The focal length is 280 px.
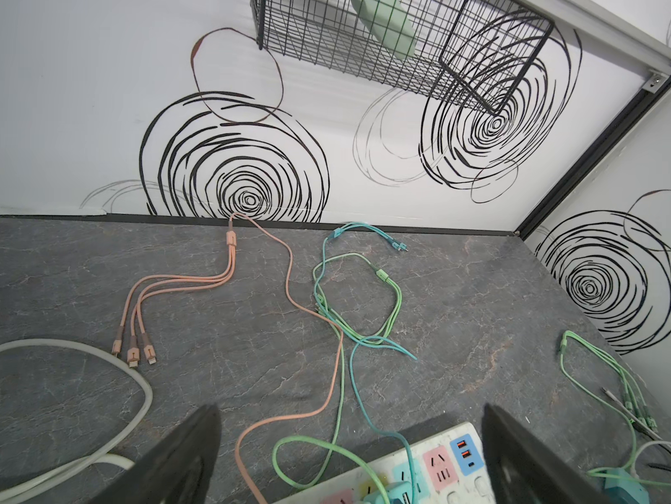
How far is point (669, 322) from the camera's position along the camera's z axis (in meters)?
0.528

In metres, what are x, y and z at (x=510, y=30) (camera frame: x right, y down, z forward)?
(0.279, -0.328, 0.436)

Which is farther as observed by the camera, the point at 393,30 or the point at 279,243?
the point at 279,243

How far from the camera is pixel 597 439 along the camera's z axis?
0.416 metres

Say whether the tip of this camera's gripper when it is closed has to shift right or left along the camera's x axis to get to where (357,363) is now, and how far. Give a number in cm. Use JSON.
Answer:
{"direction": "right", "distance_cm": 2.8}

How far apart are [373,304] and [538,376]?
313mm

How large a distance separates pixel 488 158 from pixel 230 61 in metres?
0.532

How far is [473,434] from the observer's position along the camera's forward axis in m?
0.347

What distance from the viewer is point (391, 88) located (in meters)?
0.467

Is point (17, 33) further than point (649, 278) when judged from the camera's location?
No

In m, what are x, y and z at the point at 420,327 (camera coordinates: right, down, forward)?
(0.146, 0.121, 0.472)

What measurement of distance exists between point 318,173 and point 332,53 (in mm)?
186

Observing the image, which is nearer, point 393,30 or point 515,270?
point 393,30

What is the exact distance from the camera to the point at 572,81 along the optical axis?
20.45 inches

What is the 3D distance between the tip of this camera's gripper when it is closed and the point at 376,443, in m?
0.303

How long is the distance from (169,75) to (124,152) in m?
0.134

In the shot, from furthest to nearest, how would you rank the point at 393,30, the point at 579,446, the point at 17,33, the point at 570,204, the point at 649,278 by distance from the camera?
the point at 570,204
the point at 649,278
the point at 579,446
the point at 17,33
the point at 393,30

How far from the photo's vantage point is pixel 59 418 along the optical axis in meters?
0.288

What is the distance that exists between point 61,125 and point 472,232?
2.696 feet

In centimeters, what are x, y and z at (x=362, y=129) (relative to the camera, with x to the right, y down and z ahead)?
(5.0, -20.4, 50.5)

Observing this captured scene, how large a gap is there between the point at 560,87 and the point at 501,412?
0.680 meters

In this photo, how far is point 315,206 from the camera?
0.591m

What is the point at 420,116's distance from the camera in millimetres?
510

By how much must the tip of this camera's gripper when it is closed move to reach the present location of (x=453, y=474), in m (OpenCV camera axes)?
(0.133, 0.188, 0.220)

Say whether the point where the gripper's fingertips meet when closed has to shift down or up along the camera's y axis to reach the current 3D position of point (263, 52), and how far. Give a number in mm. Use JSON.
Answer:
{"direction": "up", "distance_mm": 310}

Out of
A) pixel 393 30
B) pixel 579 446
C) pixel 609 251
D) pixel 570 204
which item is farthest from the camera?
pixel 570 204

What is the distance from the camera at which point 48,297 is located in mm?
359
